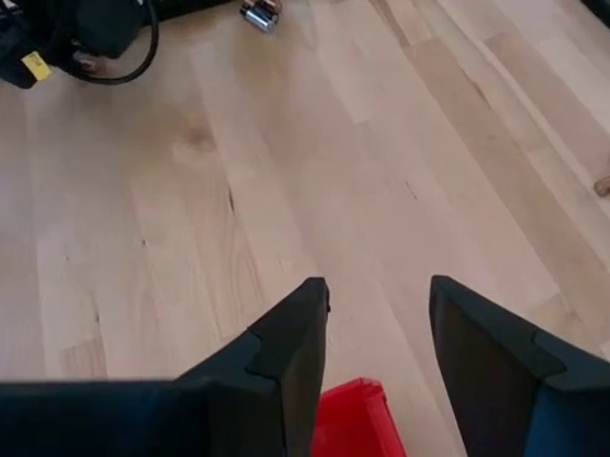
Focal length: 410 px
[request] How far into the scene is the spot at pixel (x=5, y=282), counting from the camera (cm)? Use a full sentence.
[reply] The camera sees the spot at pixel (x=5, y=282) at a depth of 39.8 centimeters.
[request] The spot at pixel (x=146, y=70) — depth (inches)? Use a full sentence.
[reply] Along the camera's viewing axis, the spot at pixel (x=146, y=70) is 19.7 inches out.
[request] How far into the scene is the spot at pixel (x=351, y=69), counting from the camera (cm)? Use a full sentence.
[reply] The spot at pixel (x=351, y=69) appears at a camera distance of 46.9 centimeters.
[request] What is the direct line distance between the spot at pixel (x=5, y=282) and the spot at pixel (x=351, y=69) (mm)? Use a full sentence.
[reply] distance from the spot at pixel (x=5, y=282) to the spot at pixel (x=351, y=69) is roughly 404 millimeters
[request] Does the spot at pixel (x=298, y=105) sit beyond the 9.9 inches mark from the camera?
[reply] yes
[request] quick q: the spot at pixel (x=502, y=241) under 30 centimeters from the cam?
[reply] no
